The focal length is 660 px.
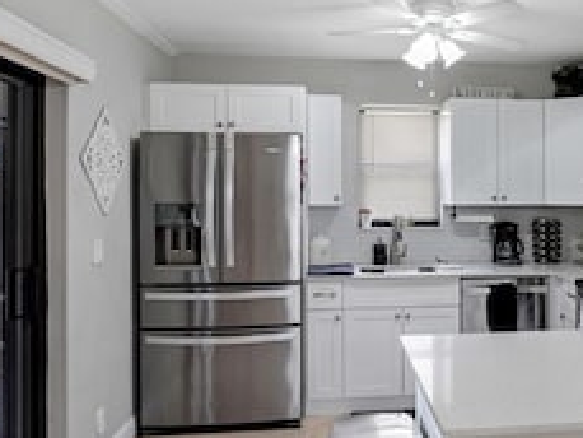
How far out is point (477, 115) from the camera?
4605 millimetres

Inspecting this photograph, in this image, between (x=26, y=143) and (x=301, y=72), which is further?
(x=301, y=72)

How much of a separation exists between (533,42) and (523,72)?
0.86 metres

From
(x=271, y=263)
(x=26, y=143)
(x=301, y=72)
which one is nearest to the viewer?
(x=26, y=143)

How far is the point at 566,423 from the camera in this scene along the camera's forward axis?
160 cm

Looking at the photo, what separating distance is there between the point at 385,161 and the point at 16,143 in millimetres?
2774

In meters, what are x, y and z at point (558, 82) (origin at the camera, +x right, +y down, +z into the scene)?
(2.08, -1.05, 4.74)

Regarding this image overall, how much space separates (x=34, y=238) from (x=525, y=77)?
3.69 m

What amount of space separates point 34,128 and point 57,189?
0.29 m

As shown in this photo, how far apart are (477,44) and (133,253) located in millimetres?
2584

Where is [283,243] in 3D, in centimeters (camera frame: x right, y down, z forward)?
(-1, 14, 420)

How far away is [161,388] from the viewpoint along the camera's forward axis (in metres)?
4.29

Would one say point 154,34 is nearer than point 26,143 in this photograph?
No

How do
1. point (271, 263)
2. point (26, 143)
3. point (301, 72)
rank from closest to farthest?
point (26, 143) < point (271, 263) < point (301, 72)

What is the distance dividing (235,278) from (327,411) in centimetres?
110

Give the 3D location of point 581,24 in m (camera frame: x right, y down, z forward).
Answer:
(1.77, -1.18, 3.67)

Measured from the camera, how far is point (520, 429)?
1.59 m

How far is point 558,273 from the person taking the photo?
14.1ft

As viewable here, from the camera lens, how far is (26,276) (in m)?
3.19

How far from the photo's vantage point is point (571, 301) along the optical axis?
3959 mm

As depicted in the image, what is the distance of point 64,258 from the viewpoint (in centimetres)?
329

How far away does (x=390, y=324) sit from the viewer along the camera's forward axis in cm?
440
